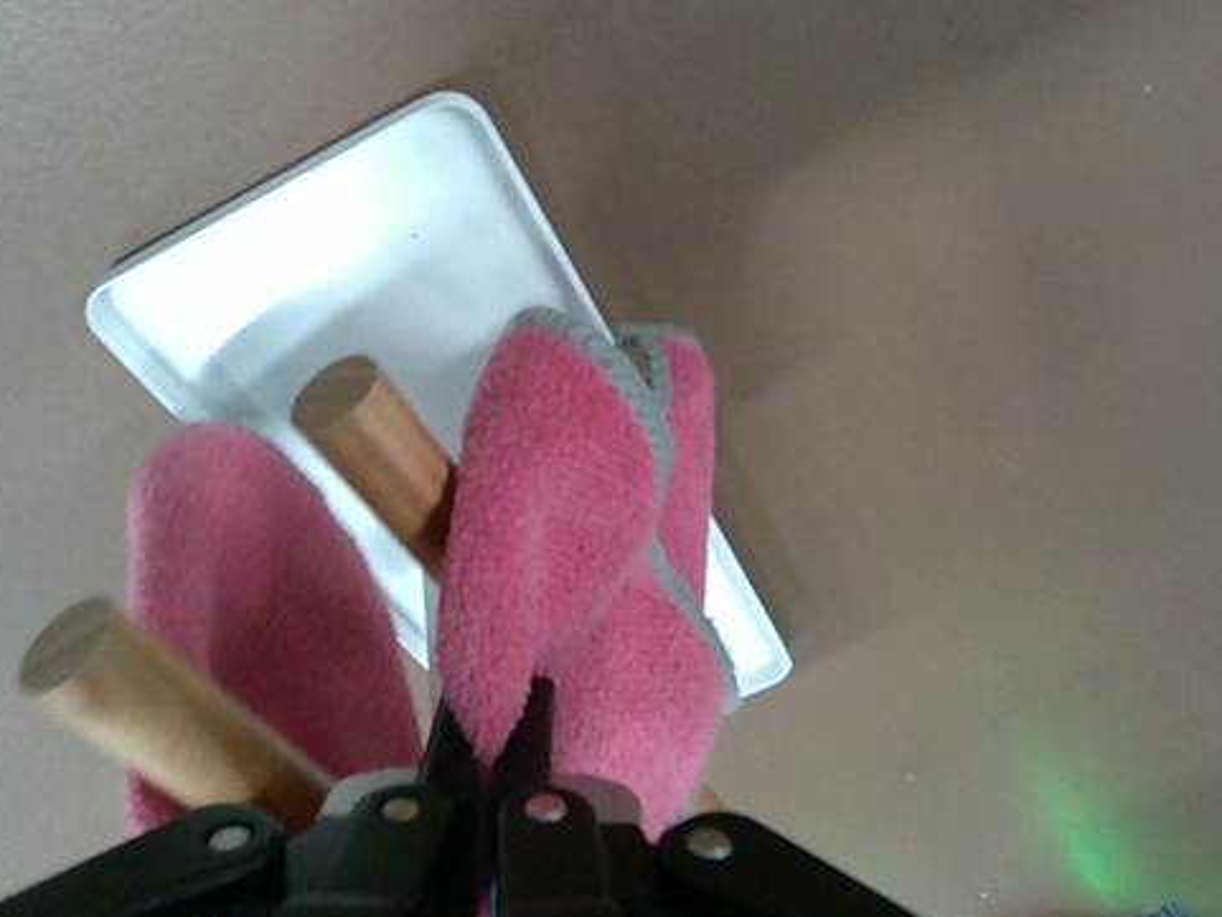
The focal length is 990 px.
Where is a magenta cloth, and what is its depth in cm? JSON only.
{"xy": [250, 577], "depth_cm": 17.0}
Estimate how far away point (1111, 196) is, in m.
0.259
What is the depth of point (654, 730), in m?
0.184
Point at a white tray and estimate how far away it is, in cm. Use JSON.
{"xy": [395, 247], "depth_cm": 23.7}
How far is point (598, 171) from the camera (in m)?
0.235
